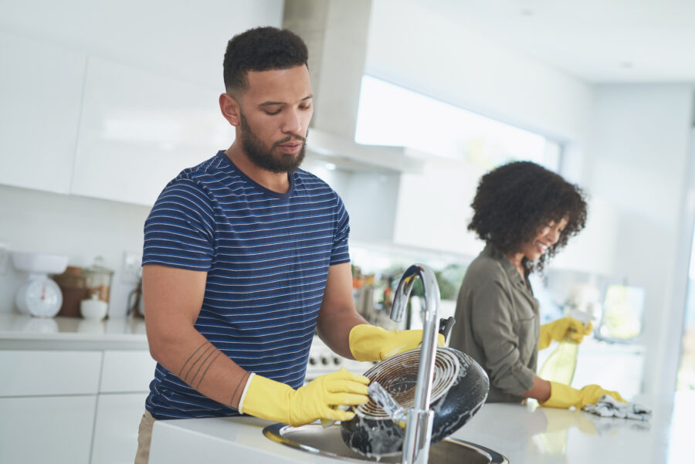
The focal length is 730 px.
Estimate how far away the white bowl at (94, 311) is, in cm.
301.2
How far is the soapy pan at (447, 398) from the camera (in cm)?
107.0
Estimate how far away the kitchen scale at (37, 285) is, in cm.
286.5
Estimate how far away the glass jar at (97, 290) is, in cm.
306.8
